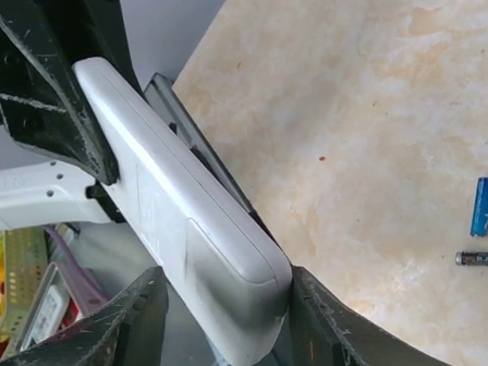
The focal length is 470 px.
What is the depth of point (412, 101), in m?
0.404
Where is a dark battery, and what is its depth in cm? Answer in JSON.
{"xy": [465, 257], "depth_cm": 33.2}
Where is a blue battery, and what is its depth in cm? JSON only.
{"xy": [485, 183], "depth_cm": 33.5}
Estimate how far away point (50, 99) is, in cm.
19.9
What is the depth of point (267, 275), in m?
0.128
